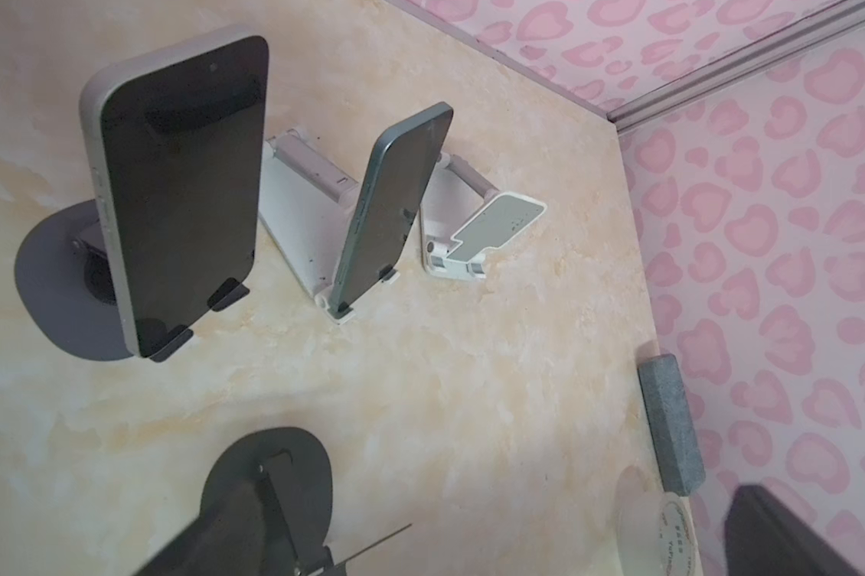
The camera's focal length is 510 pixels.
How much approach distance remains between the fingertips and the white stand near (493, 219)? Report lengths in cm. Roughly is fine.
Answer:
32
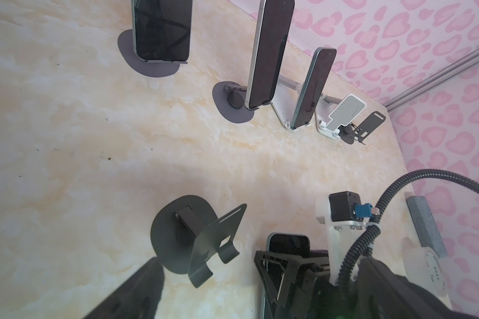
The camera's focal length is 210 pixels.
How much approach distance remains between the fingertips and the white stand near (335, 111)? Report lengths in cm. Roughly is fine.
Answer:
40
